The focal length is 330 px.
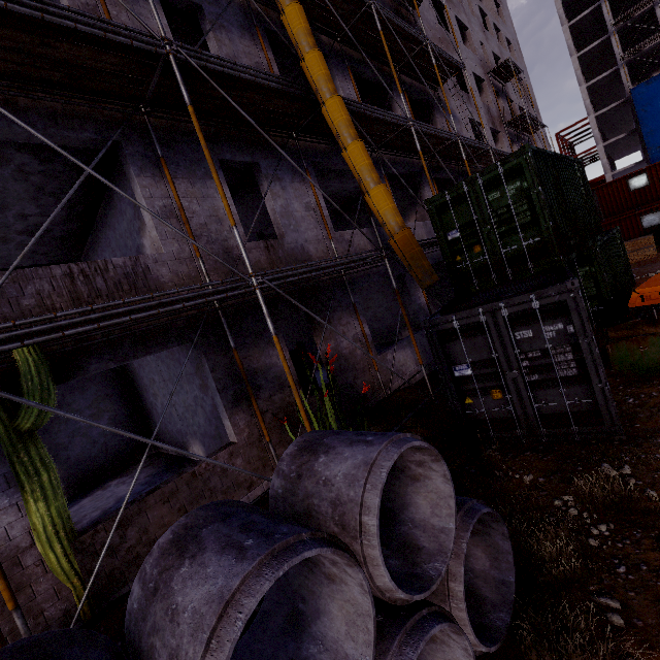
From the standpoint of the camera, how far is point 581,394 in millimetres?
5227

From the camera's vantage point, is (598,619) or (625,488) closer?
(598,619)

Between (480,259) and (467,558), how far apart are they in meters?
6.37

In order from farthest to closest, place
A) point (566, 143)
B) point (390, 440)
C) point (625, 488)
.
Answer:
point (566, 143) → point (625, 488) → point (390, 440)

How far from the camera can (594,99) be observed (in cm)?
4975

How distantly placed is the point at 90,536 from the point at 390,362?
811 cm

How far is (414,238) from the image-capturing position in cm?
632

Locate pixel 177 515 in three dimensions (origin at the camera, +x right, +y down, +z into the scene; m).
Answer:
(-2.62, 3.19, 5.69)

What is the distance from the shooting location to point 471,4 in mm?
26922

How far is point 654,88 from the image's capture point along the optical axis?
38500mm

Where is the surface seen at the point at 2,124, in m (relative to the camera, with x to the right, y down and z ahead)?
(-5.06, -3.18, 5.10)

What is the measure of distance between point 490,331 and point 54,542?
7302mm

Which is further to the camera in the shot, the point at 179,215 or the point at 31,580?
the point at 179,215

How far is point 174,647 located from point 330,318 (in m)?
7.68

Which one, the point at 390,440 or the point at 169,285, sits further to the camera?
the point at 169,285

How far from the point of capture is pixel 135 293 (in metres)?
5.91

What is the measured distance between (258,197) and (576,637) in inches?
450

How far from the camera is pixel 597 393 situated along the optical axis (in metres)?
5.10

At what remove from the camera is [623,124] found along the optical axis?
54.1 meters

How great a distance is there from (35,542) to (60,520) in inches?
12.9

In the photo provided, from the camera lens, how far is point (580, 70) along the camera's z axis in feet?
142

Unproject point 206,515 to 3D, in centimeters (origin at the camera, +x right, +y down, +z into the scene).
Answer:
(-95, 143, 255)

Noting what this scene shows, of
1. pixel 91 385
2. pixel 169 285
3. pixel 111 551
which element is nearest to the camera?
pixel 111 551
